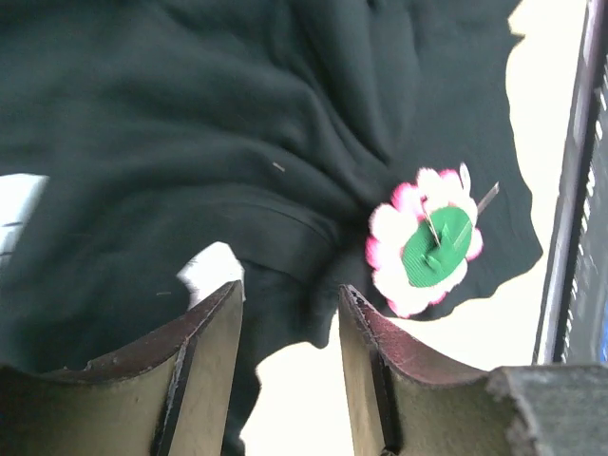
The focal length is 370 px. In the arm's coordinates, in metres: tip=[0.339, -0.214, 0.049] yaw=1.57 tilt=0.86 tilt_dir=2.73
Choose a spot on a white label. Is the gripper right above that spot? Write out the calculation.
White label: at (211, 269)
Going straight down, the gripper lands at: (265, 278)
Error right in the picture ≈ -0.026 m
Error up in the picture ≈ 0.007 m
Picture right, in the arm's axes = (cos(yaw), sin(yaw)) = (cos(1.57), sin(1.57)) = (0.001, 1.000)
Picture up, in the arm's axes = (-sin(yaw), cos(yaw)) = (-1.000, 0.001)
Move = error right × picture right + error up × picture up = -0.026 × (0.001, 1.000) + 0.007 × (-1.000, 0.001) = (-0.007, -0.026) m
New position = tip + move = (0.339, -0.214) + (-0.007, -0.026) = (0.332, -0.240) m
Length of the move = √((-0.007)² + (-0.026)²) = 0.027 m
Lined up (within 0.02 m)? 0.027 ≥ 0.02, so no
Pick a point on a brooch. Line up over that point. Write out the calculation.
Brooch: at (429, 242)
Going straight down, the gripper lands at: (265, 278)
Error right in the picture ≈ 0.061 m
Error up in the picture ≈ 0.019 m
Picture right, in the arm's axes = (cos(yaw), sin(yaw)) = (cos(1.57), sin(1.57)) = (0.001, 1.000)
Picture up, in the arm's axes = (-sin(yaw), cos(yaw)) = (-1.000, 0.001)
Move = error right × picture right + error up × picture up = 0.061 × (0.001, 1.000) + 0.019 × (-1.000, 0.001) = (-0.019, 0.061) m
New position = tip + move = (0.339, -0.214) + (-0.019, 0.061) = (0.320, -0.153) m
Length of the move = √((-0.019)² + 0.061²) = 0.064 m
Lined up before the move (within 0.02 m)? 0.064 ≥ 0.02, so no
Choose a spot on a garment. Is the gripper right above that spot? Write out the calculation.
Garment: at (190, 123)
Going straight down, the gripper lands at: (265, 278)
Error right in the picture ≈ -0.037 m
Error up in the picture ≈ 0.065 m
Picture right, in the arm's axes = (cos(yaw), sin(yaw)) = (cos(1.57), sin(1.57)) = (0.001, 1.000)
Picture up, in the arm's axes = (-sin(yaw), cos(yaw)) = (-1.000, 0.001)
Move = error right × picture right + error up × picture up = -0.037 × (0.001, 1.000) + 0.065 × (-1.000, 0.001) = (-0.065, -0.037) m
New position = tip + move = (0.339, -0.214) + (-0.065, -0.037) = (0.274, -0.251) m
Length of the move = √((-0.065)² + (-0.037)²) = 0.075 m
Lined up (within 0.02 m)? 0.075 ≥ 0.02, so no
